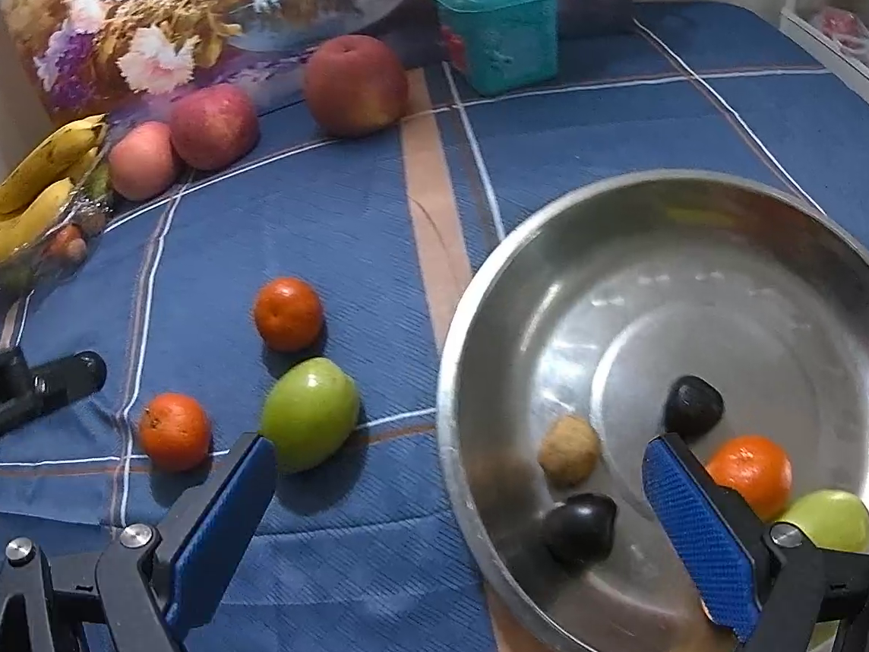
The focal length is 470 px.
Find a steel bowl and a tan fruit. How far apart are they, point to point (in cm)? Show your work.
Steel bowl: pixel (748, 212), depth ~ 20.5 cm
Tan fruit: pixel (567, 449), depth ~ 16.4 cm
Offset in the image plane ~ 15.1 cm
Depth offset = 20.5 - 16.4 = 4.1 cm
Total distance = sqrt(offset in the image plane**2 + depth offset**2) = sqrt(15.1**2 + 4.1**2) = 15.6 cm
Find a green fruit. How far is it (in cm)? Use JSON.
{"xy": [832, 520], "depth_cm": 11.4}
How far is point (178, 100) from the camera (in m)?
0.349
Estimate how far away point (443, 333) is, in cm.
22.2
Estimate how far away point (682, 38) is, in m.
0.354
